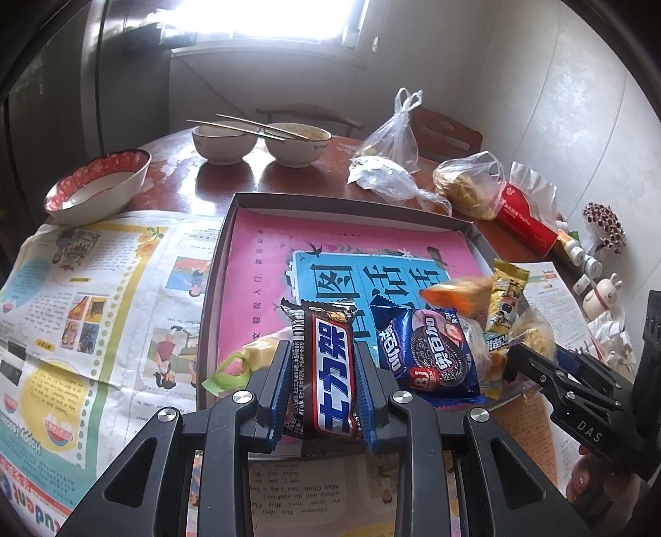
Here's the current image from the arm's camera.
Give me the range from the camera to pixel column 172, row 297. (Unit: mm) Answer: 184 millimetres or so.
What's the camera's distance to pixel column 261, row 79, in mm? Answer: 869 millimetres or so.
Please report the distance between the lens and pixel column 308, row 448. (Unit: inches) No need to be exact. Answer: I'd say 4 inches.
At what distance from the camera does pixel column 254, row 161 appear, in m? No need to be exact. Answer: Depth: 0.39 metres.
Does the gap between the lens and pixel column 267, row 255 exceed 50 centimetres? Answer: No
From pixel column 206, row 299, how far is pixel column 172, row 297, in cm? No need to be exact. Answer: My estimate is 6 centimetres.
